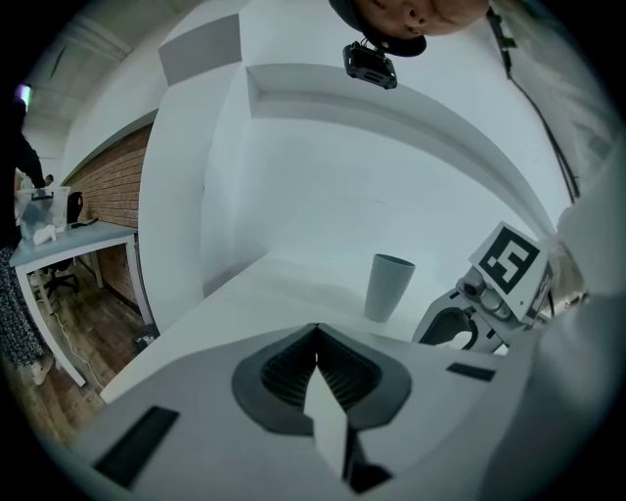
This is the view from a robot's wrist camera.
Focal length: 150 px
Camera-to-pixel (408,194) range in centimeters? Answer in JSON.
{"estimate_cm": 51.5}
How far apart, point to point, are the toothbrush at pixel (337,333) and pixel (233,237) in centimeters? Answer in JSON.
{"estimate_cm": null}
